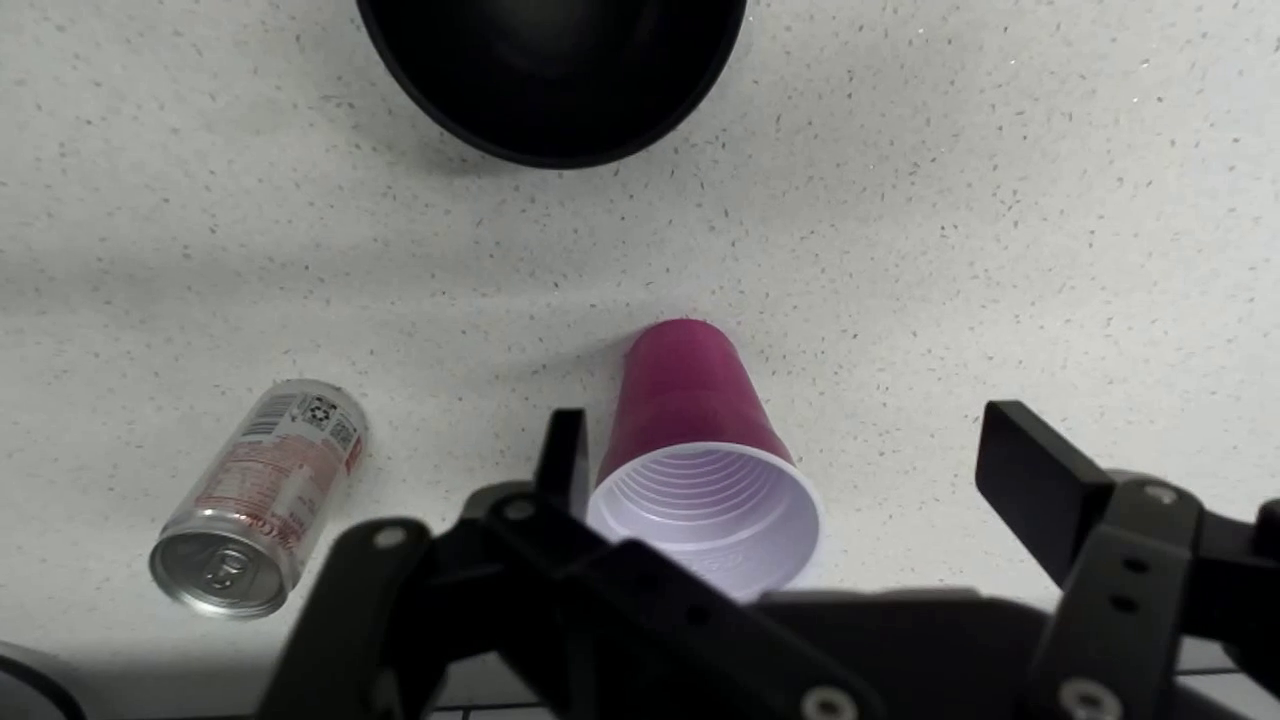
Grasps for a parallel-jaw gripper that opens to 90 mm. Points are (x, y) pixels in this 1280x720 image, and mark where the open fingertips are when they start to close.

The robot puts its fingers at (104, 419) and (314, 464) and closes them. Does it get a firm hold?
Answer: No

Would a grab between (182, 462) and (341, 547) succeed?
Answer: Yes

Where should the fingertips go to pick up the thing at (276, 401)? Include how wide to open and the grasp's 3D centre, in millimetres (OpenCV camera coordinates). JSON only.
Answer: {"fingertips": [[161, 483], [338, 556]], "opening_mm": 79, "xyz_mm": [-173, 75, 320]}

